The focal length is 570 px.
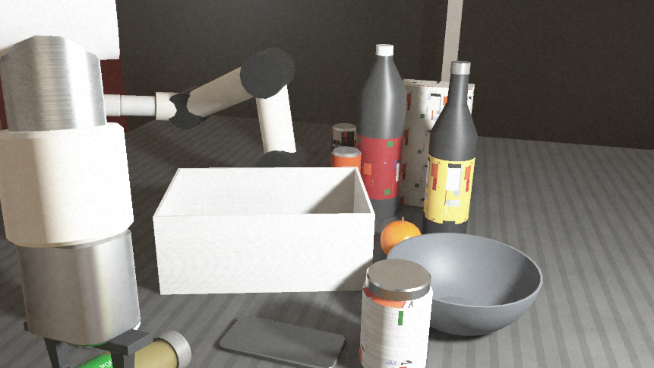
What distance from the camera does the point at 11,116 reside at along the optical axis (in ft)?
1.004

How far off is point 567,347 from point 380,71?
52.8 cm

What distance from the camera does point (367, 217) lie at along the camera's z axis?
0.789m

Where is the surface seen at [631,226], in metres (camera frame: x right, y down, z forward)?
(0.560, 0.079, 1.056)

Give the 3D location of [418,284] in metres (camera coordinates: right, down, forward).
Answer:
(0.098, 0.108, 0.614)

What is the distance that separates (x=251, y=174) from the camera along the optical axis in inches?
37.86

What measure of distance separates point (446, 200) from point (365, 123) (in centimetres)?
19.8

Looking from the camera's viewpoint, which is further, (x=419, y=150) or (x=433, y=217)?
(x=419, y=150)

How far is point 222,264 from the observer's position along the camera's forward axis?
80.0 centimetres

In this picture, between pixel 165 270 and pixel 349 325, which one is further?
pixel 165 270

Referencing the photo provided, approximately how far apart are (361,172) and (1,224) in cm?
64.8

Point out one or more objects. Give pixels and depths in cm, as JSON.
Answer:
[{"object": "jar", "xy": [395, 318], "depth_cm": 61.2}, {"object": "bowl", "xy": [472, 280], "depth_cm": 82.3}, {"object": "bottle", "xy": [381, 132], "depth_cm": 100.8}, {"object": "phone", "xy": [284, 344], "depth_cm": 69.5}]

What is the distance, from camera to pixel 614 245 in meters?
0.981

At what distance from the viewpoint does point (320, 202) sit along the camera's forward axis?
38.92 inches

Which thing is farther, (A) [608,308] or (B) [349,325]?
(A) [608,308]

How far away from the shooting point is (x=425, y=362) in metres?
0.663

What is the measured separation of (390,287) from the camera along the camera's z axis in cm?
60.7

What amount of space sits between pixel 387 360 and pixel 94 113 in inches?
17.24
